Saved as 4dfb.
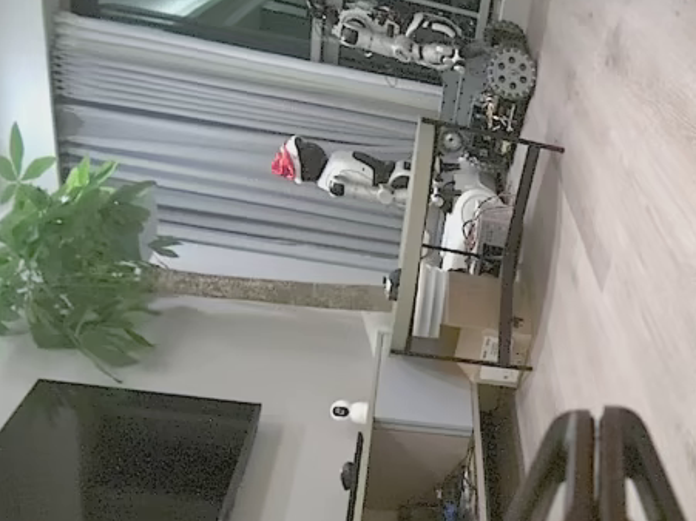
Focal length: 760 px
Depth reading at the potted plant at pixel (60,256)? Roughly 3.71 meters.
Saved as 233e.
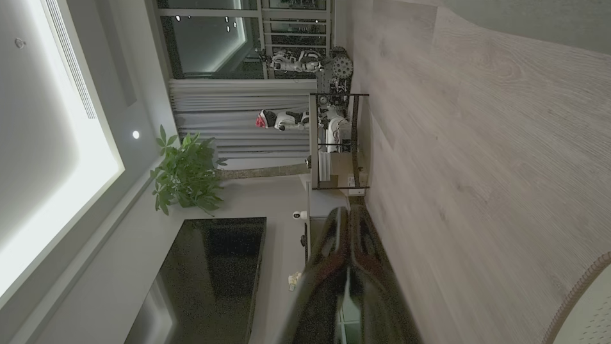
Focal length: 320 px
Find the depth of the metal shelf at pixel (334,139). Close to 3.14 meters.
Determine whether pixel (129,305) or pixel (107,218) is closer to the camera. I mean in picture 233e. Going with pixel (129,305).
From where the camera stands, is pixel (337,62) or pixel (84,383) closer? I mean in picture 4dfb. I'd say pixel (84,383).
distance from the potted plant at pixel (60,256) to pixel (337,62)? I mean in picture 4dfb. I get 1.56 meters.
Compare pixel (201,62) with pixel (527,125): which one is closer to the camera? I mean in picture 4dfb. Looks like pixel (527,125).
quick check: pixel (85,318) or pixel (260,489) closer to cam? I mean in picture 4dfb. Pixel (260,489), by the look of it.
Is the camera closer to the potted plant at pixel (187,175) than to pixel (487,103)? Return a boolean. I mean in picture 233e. false
